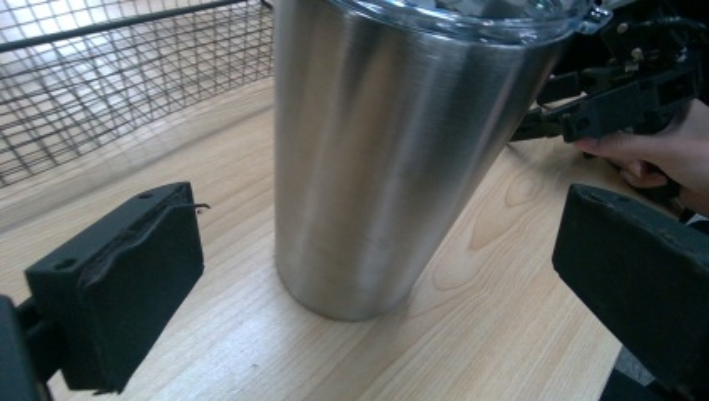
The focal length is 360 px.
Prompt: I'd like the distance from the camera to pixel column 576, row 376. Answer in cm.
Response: ~20 cm

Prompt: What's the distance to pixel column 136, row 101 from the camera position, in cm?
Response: ~28 cm

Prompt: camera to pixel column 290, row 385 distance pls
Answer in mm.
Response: ~173 mm

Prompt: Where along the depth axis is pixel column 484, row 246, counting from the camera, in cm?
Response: ~25 cm

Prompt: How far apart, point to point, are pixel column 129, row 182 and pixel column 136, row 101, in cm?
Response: ~8 cm

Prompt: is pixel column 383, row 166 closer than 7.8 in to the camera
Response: yes

